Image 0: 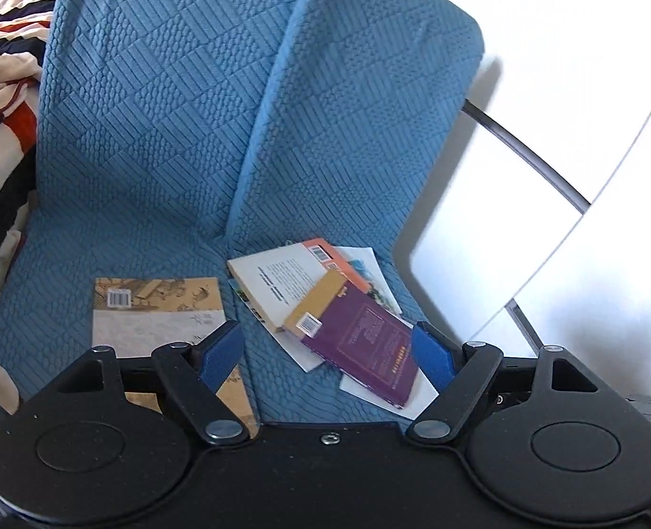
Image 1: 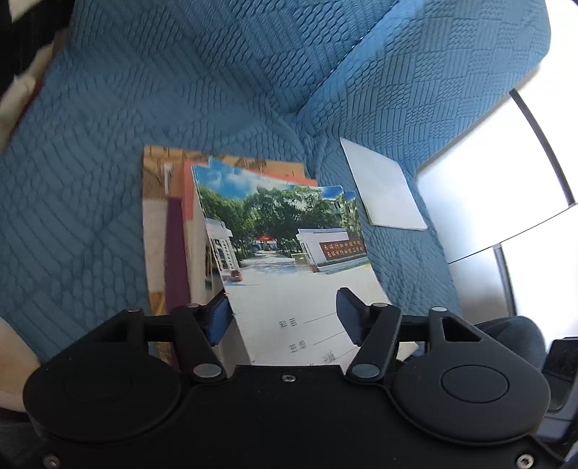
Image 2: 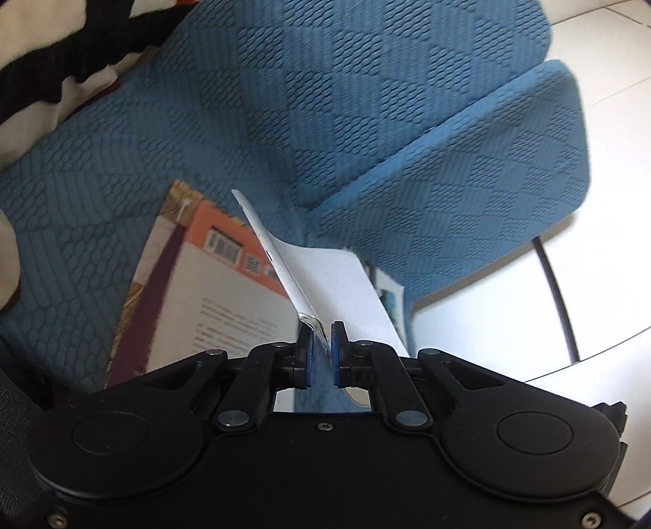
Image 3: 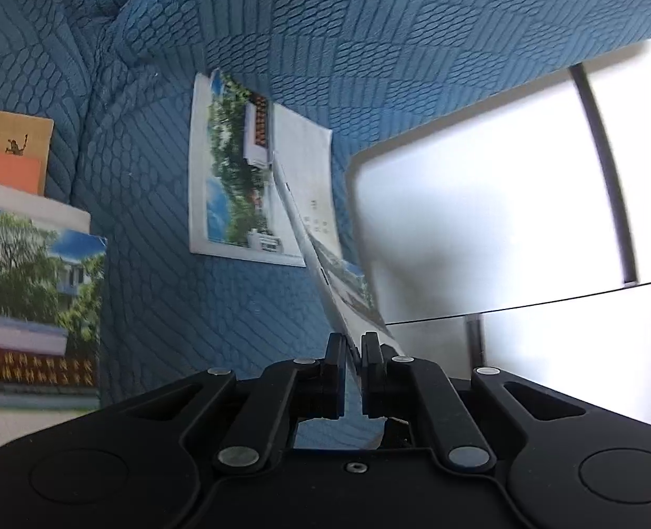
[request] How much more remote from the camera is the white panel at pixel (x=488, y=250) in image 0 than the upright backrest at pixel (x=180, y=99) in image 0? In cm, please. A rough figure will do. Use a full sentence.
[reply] The difference in camera distance, the white panel at pixel (x=488, y=250) in image 0 minus the upright backrest at pixel (x=180, y=99) in image 0, is 21 cm.
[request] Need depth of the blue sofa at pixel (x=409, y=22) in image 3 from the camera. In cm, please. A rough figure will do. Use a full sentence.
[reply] Measured from the camera, the blue sofa at pixel (x=409, y=22) in image 3 is 28 cm away.
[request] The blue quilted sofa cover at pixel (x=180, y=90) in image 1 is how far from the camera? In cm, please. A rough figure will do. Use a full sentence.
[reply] From where the picture was taken, the blue quilted sofa cover at pixel (x=180, y=90) in image 1 is about 27 cm away.
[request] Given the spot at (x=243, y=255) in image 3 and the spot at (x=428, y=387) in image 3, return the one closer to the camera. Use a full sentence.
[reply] Of the spot at (x=243, y=255) in image 3 and the spot at (x=428, y=387) in image 3, the one in front from the camera's view is the spot at (x=428, y=387) in image 3.
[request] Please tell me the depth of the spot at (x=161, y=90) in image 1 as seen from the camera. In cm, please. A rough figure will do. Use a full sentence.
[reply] Seen from the camera, the spot at (x=161, y=90) in image 1 lies at a depth of 26 cm.
